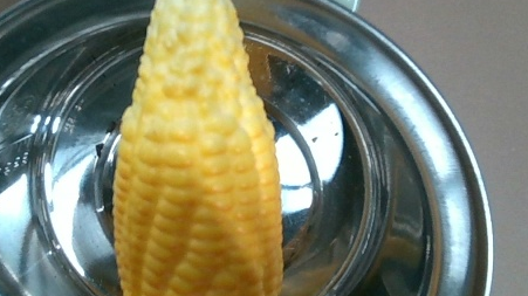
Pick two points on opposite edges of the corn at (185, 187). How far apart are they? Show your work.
True span ~ 4.1 cm
Opposite edges: (114, 187), (279, 187)
Span in the image = 279 - 114 = 165 px
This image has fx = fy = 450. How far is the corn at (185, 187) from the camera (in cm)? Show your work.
Distance from the camera = focal length * true span / span in the image = 450 * 4.1 / 165 = 11.2 cm
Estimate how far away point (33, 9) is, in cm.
15.2
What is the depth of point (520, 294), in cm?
32.4
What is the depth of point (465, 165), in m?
0.154
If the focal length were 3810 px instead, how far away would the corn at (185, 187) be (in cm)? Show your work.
Distance from the camera = focal length * true span / span in the image = 3810 * 4.1 / 165 = 94.7 cm
